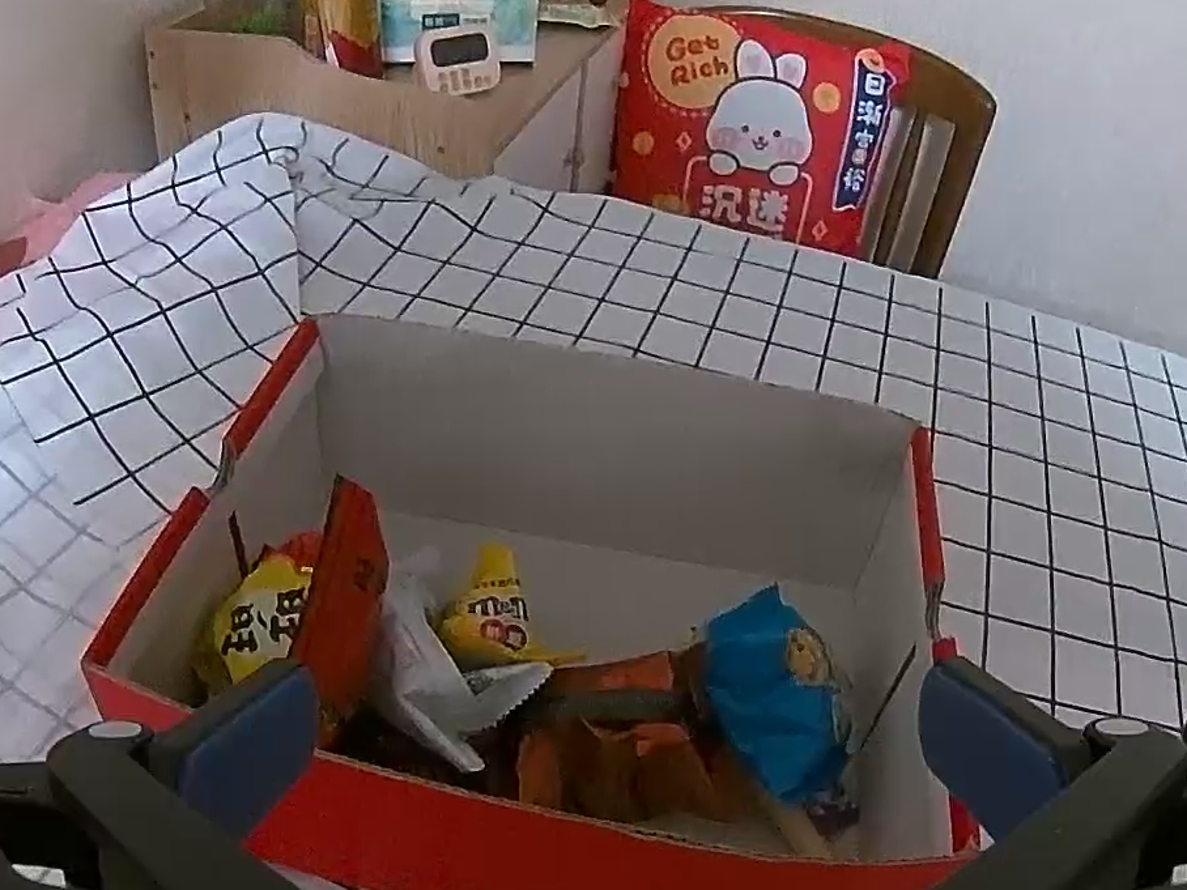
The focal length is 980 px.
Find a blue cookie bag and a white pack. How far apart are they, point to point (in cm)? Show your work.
Blue cookie bag: at (782, 702), depth ≈ 35.1 cm
White pack: at (422, 676), depth ≈ 33.2 cm
Offset across the image ≈ 13.0 cm
Depth offset = 35.1 - 33.2 = 1.9 cm
Distance = sqrt(offset across the image^2 + depth offset^2) = sqrt(13.0^2 + 1.9^2) = 13.1 cm
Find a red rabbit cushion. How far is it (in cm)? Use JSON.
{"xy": [762, 140], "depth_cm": 113.9}
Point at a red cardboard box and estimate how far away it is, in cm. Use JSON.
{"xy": [579, 852], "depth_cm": 26.4}
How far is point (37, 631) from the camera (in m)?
0.39
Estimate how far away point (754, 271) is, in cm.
70.3
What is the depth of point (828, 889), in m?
0.25
